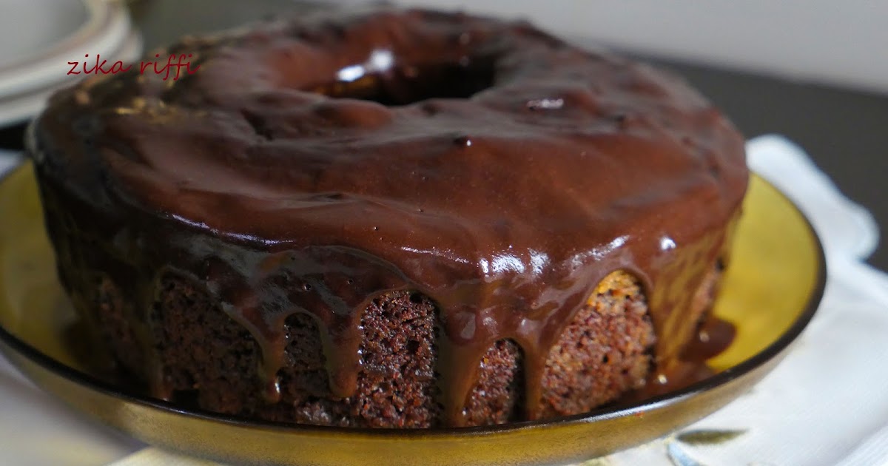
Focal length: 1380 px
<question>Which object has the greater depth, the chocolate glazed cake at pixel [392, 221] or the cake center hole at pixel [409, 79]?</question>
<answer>I think the cake center hole.</answer>
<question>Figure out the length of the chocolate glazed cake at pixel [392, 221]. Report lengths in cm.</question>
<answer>My estimate is 21 centimeters.</answer>
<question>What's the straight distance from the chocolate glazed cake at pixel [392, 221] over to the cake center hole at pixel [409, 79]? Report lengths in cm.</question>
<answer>About 17 centimeters, straight-line.</answer>
